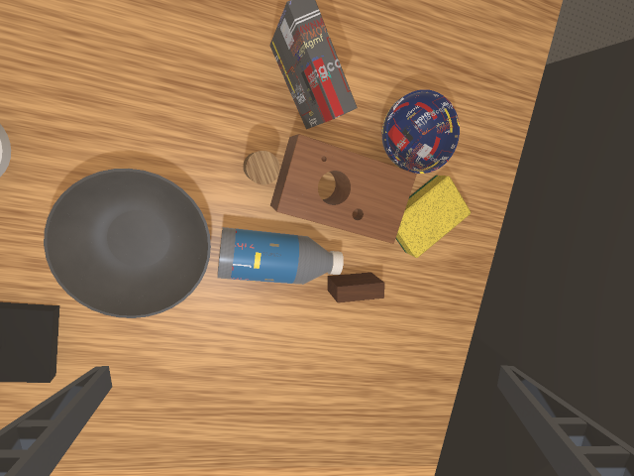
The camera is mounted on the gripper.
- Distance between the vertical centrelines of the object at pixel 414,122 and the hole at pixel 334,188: 13.4 cm
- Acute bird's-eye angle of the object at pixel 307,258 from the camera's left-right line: 9°
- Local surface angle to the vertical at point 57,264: 27°
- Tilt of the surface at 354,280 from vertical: 1°
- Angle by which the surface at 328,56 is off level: 0°
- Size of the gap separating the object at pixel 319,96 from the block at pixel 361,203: 1.5 cm
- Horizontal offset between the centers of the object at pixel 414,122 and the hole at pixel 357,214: 13.1 cm
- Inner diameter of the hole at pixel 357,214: 1.4 cm
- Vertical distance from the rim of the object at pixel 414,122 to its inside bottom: 4.5 cm
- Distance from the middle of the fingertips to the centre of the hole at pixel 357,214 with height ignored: 13.1 cm
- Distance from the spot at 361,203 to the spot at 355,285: 10.7 cm
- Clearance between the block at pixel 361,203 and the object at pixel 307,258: 2.2 cm
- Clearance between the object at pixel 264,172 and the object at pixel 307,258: 5.8 cm
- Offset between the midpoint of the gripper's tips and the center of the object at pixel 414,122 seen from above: 23.8 cm
